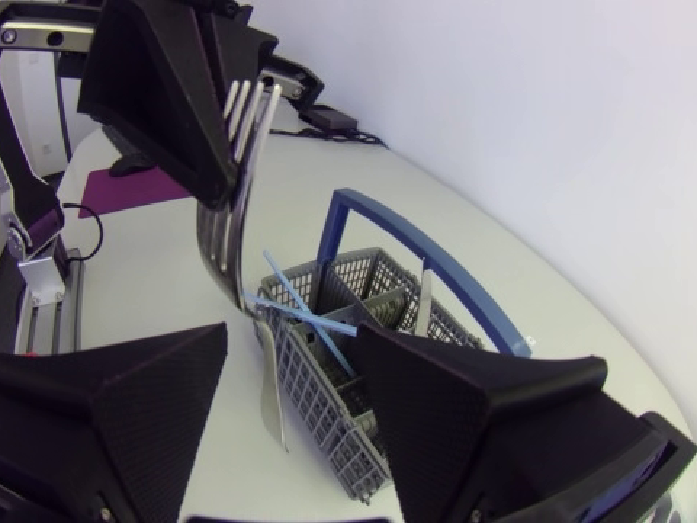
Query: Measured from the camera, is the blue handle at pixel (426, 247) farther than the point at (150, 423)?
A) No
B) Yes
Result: B
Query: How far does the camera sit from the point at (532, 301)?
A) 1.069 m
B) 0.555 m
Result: B
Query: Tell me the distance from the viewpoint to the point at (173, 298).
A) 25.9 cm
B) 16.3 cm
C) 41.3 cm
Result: C
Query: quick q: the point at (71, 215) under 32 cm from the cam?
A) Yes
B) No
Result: B
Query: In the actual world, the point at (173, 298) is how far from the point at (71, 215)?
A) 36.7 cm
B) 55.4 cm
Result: A
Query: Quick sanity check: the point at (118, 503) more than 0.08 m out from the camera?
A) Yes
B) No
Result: B
